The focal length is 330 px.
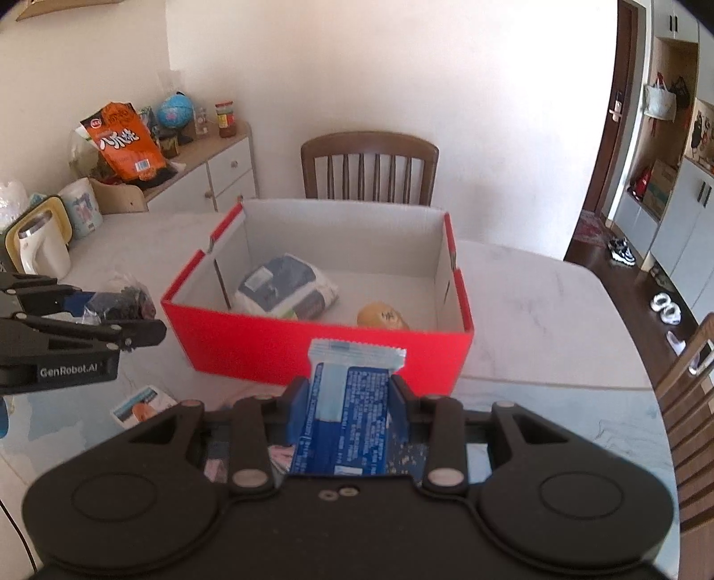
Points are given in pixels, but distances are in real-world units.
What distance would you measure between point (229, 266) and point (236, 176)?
82.0 centimetres

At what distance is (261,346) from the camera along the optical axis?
0.951ft

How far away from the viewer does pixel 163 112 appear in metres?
0.926

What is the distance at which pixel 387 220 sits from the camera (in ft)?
1.362

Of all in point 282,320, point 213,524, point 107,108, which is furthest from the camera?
point 107,108

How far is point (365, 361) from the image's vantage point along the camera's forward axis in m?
0.150

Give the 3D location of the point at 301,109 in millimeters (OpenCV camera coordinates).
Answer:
(-167, -688, 1021)

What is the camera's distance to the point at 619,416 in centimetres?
28.5

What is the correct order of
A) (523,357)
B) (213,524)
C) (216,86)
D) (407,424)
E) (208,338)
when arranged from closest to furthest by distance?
(213,524)
(407,424)
(208,338)
(523,357)
(216,86)

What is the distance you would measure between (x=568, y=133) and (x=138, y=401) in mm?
1332

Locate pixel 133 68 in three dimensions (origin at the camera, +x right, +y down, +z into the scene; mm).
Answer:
(-765, -838, 762)

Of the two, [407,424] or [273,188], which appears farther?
[273,188]

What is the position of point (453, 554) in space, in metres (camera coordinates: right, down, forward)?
(0.016, 0.038, 0.038)

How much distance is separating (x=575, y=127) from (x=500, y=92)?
0.299 m

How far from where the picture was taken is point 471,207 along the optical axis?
1143 mm

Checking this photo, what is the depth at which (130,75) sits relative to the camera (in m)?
0.762

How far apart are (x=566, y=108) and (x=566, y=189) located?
0.311 metres

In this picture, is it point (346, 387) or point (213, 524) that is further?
point (346, 387)

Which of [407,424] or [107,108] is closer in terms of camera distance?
[407,424]

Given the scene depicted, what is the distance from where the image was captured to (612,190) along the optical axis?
6.856 feet

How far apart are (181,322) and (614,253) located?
269.0 cm

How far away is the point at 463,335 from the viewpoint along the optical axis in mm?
247

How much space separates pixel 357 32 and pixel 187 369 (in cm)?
107.0
